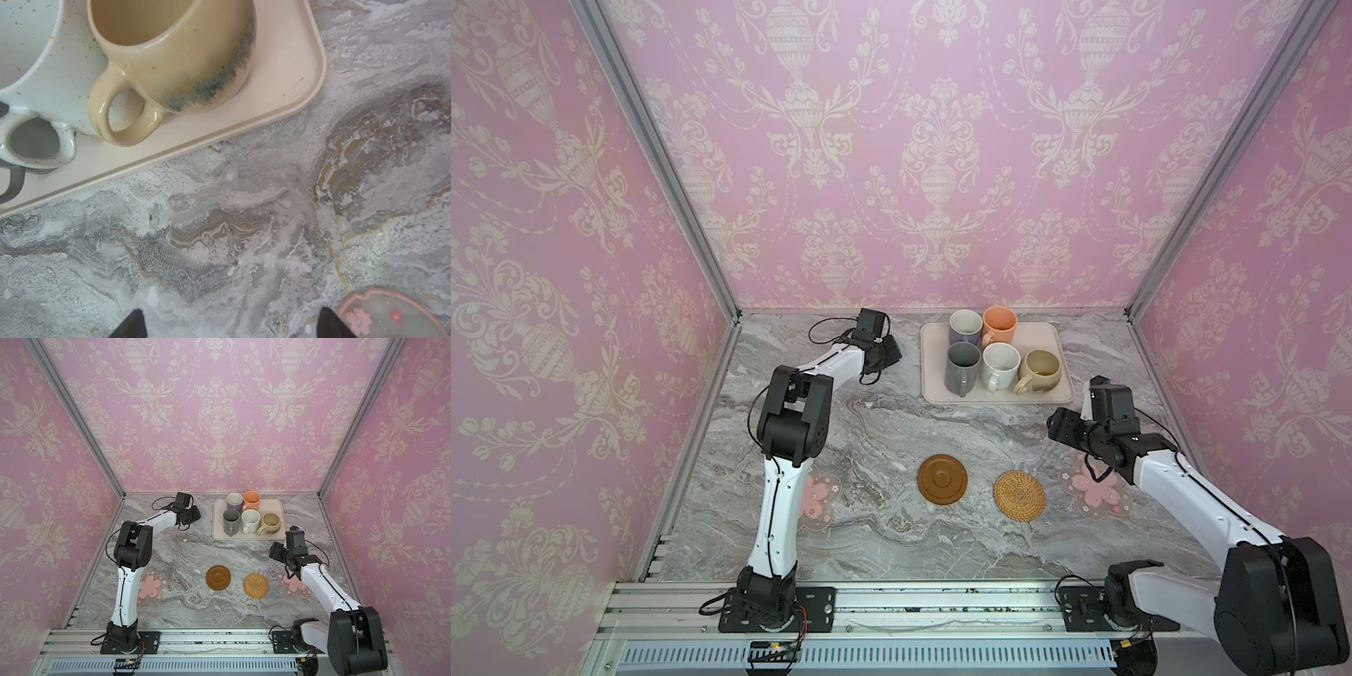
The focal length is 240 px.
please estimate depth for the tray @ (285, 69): Approximately 19.2 centimetres
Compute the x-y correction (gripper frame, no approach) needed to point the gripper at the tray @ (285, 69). 4.8 centimetres to the right / 7.8 centimetres up
